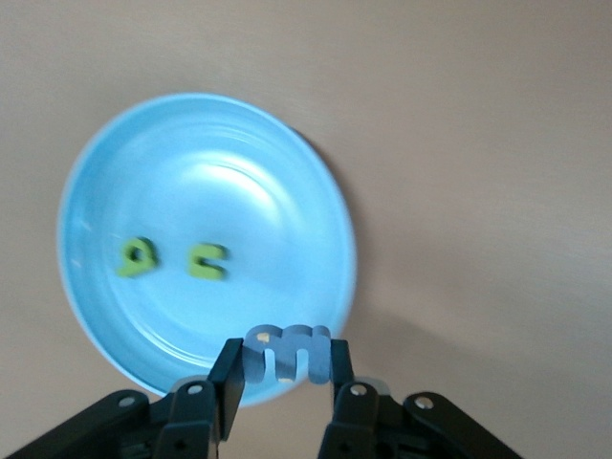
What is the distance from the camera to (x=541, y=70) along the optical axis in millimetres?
205

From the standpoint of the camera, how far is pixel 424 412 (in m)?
0.104

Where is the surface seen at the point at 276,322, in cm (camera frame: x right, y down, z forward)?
(-2.1, 5.9, 24.6)

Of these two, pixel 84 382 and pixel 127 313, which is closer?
pixel 127 313

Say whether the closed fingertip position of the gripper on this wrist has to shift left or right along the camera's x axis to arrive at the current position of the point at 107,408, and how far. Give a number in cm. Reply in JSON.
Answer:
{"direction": "left", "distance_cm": 4.7}

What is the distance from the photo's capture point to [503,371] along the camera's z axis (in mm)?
227

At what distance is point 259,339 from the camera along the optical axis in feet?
0.496

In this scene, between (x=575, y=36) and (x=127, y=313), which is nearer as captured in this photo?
(x=575, y=36)

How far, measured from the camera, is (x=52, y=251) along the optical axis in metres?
0.283

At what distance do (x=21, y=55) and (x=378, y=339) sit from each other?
0.324 meters

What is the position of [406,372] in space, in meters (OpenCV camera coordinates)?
(0.063, 0.090, 0.239)

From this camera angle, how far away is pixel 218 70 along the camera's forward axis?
0.791 ft

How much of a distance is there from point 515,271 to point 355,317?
10.1 centimetres

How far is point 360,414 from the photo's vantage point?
102 millimetres

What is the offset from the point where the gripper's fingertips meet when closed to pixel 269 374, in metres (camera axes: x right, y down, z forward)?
(-0.012, 0.017, 0.044)

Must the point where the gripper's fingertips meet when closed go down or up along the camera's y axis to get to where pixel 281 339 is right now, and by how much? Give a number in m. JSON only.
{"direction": "up", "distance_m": 0.019}

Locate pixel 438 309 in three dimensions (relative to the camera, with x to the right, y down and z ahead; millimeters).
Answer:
(81, 47, 230)

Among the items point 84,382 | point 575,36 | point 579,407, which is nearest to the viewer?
point 575,36

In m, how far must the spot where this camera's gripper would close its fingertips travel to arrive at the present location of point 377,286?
0.094

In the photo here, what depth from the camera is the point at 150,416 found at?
0.361ft

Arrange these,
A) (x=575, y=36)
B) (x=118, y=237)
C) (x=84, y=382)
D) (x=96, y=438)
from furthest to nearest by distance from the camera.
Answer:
(x=84, y=382), (x=118, y=237), (x=575, y=36), (x=96, y=438)

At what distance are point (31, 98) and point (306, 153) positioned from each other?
22.0 cm

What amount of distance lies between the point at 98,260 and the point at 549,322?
0.299 meters

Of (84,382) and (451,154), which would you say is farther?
(84,382)

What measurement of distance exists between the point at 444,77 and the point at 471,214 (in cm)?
8.2

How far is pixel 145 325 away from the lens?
0.877 feet

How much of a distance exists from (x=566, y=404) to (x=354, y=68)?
24.0cm
